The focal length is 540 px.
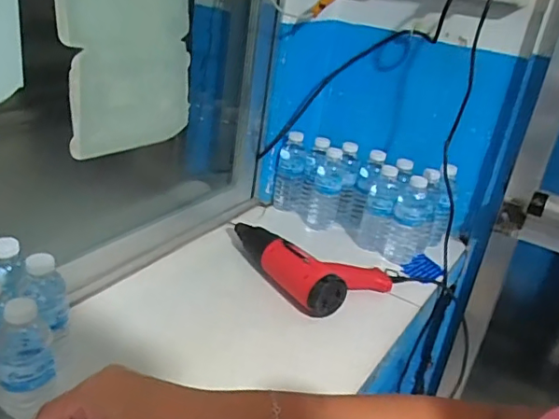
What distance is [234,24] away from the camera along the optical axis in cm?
113.5

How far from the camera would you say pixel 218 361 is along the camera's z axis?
79.7 centimetres

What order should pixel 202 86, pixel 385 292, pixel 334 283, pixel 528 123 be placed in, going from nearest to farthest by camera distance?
pixel 334 283 < pixel 385 292 < pixel 528 123 < pixel 202 86

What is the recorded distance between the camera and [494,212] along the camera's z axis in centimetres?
113.9

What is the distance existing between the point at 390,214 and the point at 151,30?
0.543 metres

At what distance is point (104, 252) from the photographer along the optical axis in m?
0.895

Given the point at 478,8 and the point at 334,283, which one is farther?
the point at 478,8

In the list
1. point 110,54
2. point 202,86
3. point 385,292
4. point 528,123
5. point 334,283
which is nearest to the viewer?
point 110,54

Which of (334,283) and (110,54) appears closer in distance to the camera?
(110,54)

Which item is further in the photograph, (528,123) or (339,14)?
(339,14)

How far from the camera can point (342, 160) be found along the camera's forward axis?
1111mm

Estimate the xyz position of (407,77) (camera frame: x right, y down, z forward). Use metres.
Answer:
(0.266, -0.274, 1.136)

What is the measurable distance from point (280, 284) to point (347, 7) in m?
0.640

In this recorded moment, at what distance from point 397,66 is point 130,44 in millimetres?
575

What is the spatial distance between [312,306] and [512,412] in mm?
469

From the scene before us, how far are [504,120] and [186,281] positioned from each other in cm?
68.0

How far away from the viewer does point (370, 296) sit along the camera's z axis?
0.938 meters

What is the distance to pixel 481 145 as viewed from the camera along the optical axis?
1100mm

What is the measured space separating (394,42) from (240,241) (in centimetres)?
50.8

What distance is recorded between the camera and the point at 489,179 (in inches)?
44.99

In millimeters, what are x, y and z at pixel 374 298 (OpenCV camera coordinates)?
(164, 154, 936)

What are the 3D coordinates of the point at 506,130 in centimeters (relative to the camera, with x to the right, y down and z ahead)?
(44.6, -15.6, 107.7)

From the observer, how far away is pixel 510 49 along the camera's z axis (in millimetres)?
1027
